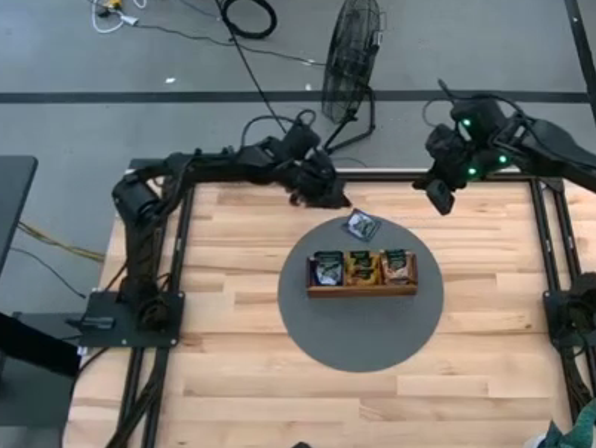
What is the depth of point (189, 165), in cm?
76.4
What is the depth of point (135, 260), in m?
0.824
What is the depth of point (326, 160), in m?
1.037
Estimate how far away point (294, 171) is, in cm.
98.2
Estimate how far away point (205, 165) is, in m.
0.792
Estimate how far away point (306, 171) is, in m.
1.005
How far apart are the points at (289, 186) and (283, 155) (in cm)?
8.1
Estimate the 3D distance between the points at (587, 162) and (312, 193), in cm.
54.6
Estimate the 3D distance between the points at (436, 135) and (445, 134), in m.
0.022
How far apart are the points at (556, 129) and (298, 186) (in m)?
0.513
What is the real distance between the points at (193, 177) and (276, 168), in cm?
18.4
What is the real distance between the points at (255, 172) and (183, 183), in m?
0.157
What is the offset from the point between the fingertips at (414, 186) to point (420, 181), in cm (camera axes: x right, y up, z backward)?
0.8, 0.5, 2.9
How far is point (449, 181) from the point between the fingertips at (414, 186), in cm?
10.0
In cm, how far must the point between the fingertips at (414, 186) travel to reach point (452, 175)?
10.4
